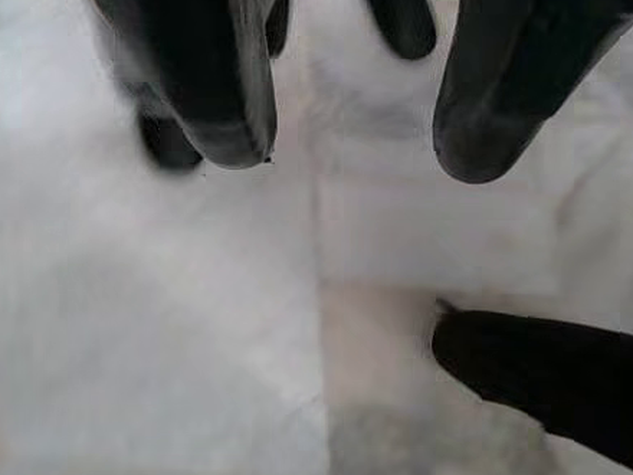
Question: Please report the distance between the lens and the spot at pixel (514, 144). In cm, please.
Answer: Somewhere near 8.6 centimeters.

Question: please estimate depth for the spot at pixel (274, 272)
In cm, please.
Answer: 60.2 centimeters or so.

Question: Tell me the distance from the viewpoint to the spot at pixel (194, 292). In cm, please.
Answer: The depth is 59.2 centimeters.

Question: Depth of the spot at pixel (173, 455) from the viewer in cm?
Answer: Its depth is about 59.5 centimeters.

